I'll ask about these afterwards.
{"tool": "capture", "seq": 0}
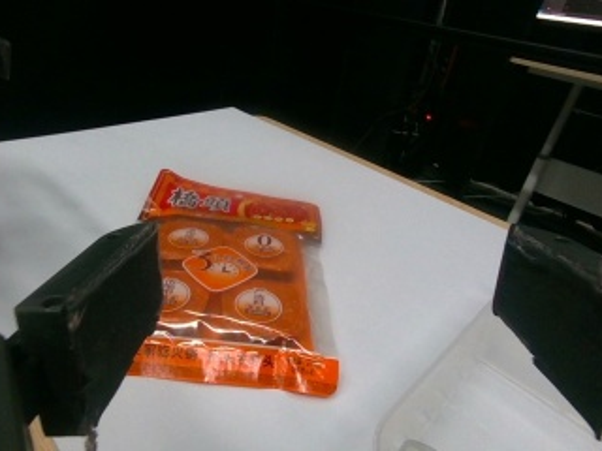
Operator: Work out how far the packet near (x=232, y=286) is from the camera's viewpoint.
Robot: Maybe 31.6 cm.
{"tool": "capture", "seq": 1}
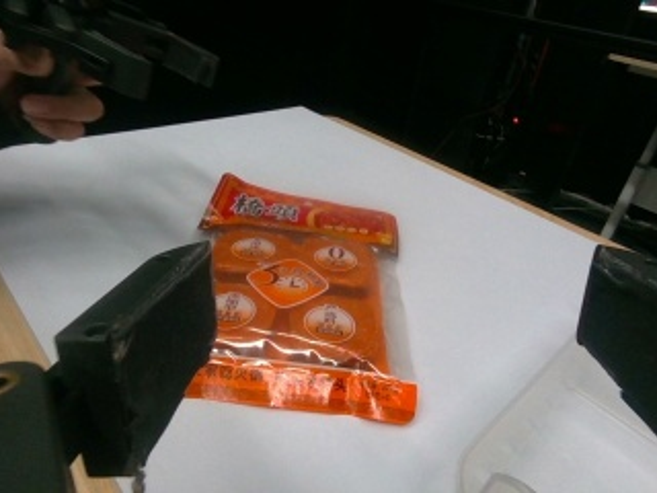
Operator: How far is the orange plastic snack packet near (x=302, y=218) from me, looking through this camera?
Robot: Roughly 44.5 cm.
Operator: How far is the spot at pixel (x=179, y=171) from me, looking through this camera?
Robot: Approximately 53.1 cm.
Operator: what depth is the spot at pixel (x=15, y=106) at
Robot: Roughly 34.4 cm from the viewpoint.
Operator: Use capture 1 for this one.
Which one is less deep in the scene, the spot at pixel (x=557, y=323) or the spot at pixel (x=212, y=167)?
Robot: The spot at pixel (x=557, y=323) sits closer.
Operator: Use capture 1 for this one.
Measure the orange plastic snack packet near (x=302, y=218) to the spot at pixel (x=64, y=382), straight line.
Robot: ~38.3 cm
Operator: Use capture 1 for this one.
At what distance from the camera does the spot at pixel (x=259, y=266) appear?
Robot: It's about 35.0 cm away.
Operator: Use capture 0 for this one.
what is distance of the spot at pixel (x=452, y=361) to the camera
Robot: The depth is 26.6 cm.
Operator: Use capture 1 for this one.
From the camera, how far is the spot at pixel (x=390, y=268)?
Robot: Depth: 40.5 cm.
